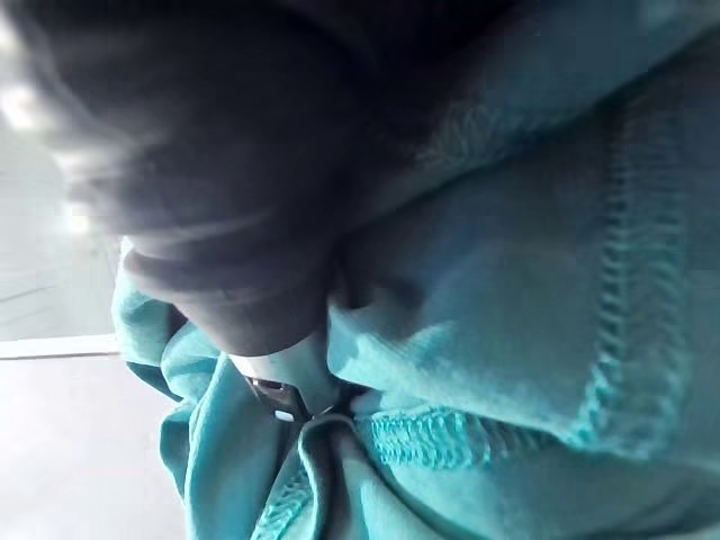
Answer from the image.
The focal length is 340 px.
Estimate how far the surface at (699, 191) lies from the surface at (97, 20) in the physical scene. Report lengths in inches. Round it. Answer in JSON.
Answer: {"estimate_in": 3}
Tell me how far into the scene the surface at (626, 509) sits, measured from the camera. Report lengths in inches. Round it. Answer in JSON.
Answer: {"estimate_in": 2}
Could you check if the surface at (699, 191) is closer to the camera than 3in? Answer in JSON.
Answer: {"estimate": true}
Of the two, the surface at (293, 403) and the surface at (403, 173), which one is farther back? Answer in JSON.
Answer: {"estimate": "surface at (293, 403)"}
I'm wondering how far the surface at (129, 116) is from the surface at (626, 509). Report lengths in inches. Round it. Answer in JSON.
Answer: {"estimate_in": 4}
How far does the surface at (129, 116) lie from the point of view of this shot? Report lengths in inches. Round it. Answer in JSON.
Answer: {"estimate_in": 2}
